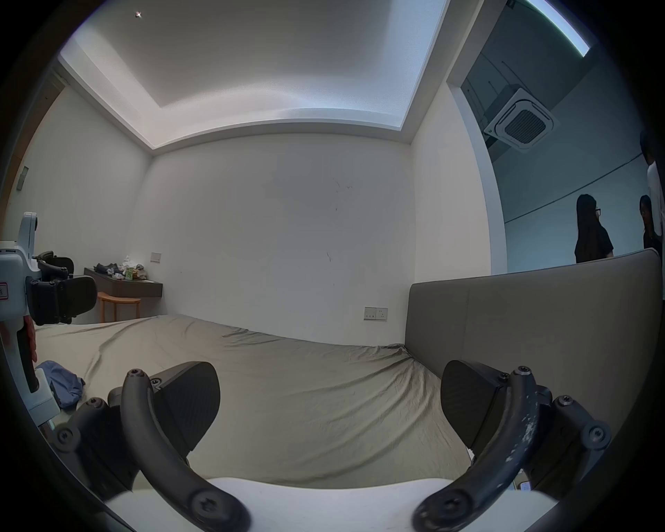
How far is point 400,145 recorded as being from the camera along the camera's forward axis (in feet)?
5.348

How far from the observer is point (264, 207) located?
155.3cm

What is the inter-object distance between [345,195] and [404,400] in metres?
1.462

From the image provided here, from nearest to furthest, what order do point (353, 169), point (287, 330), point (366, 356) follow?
1. point (366, 356)
2. point (287, 330)
3. point (353, 169)

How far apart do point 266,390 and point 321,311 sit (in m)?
0.852

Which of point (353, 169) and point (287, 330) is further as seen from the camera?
point (353, 169)

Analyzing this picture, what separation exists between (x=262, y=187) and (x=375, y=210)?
100.4cm

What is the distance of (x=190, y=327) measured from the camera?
1.163 metres

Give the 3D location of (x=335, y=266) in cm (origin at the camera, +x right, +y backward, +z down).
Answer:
(2.0, -148.9, 0.0)

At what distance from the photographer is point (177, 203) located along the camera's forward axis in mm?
1576

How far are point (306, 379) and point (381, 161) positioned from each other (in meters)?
1.770

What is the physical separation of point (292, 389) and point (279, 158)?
180.0 cm

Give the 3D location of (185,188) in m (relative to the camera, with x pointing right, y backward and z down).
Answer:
(-1.568, -1.595, -0.832)

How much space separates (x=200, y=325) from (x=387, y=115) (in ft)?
8.491

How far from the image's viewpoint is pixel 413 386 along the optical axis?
0.733 meters

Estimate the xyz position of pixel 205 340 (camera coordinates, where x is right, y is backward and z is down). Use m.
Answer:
(-0.790, -1.000, 0.460)

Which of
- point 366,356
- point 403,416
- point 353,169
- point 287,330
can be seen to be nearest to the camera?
point 403,416

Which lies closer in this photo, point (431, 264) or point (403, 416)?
point (403, 416)

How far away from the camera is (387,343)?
1413mm

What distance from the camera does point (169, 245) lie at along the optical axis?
1.525 m

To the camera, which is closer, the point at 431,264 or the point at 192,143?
the point at 431,264

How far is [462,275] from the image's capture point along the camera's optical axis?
839 millimetres

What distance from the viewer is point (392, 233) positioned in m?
1.514
